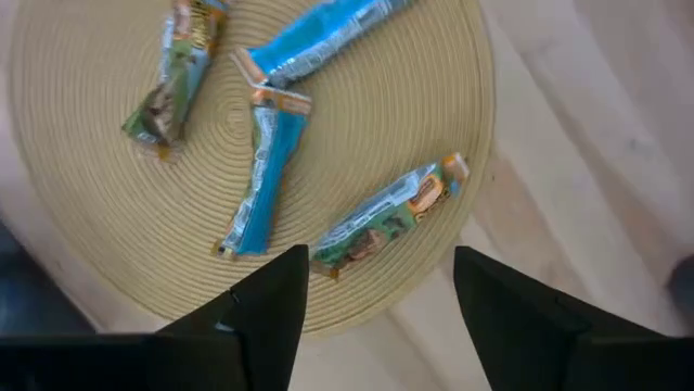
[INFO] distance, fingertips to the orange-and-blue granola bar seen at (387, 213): 137 mm
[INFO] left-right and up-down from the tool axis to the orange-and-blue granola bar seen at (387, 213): right: 15 mm and down: 38 mm
